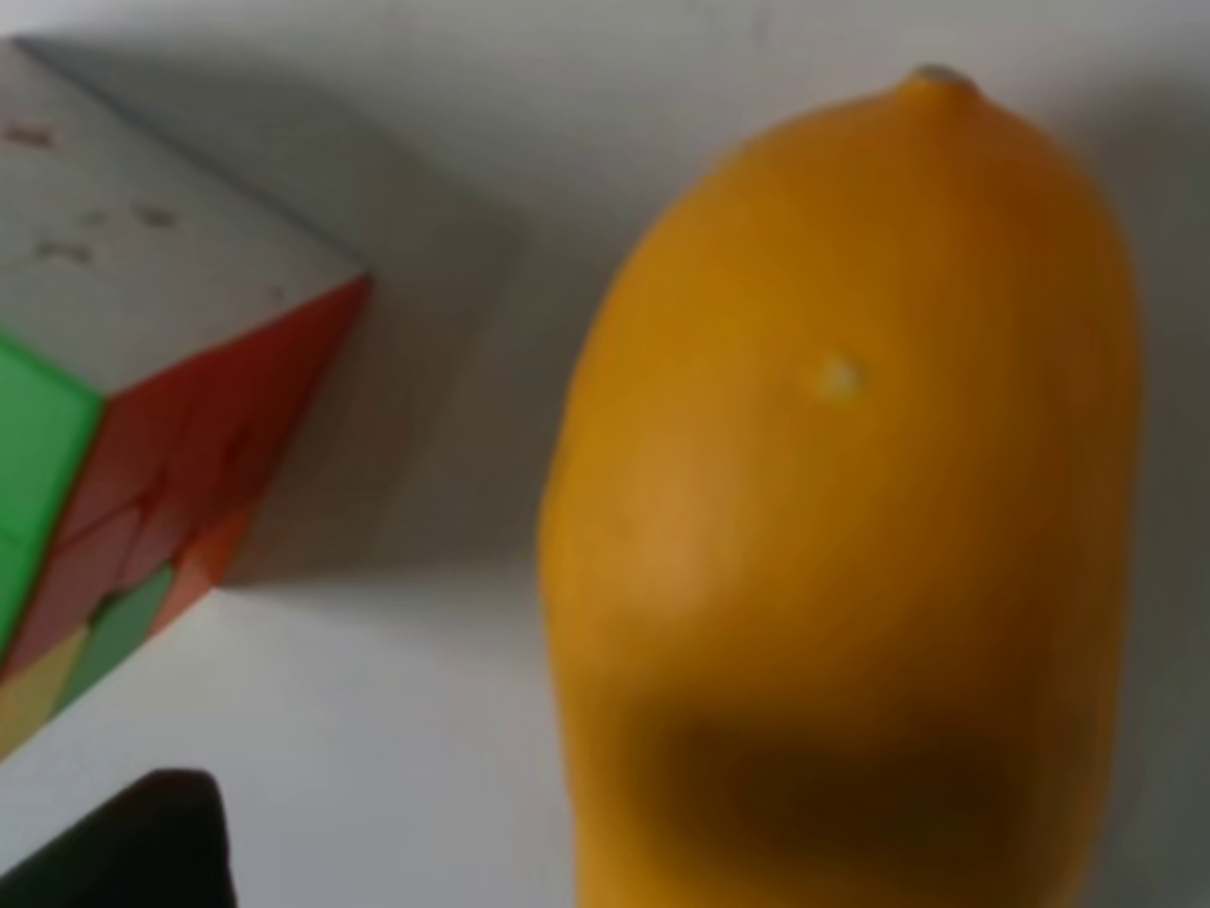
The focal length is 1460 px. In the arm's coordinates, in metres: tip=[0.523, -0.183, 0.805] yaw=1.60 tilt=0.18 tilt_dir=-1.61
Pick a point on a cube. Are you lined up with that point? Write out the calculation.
Cube: at (164, 322)
Spot straight below the gripper: (797, 723)
Offset right in the picture ~ -0.068 m
Offset up in the picture ~ 0.027 m
Picture right, in the arm's axes = (cos(yaw), sin(yaw)) = (cos(1.60), sin(1.60)) = (-0.029, 1.000)
Picture up, in the arm's axes = (-sin(yaw), cos(yaw)) = (-1.000, -0.029)
Move = offset right * picture right + offset up * picture up = -0.068 * (-0.029, 1.000) + 0.027 * (-1.000, -0.029) = (-0.025, -0.069) m
Goal = tip + move = (0.523, -0.183) + (-0.025, -0.069) = (0.498, -0.252) m
Distance to move = sqrt((-0.025)**2 + (-0.069)**2) = 0.073 m
Lined up (within 0.02 m)? 0.073 >= 0.02, so no
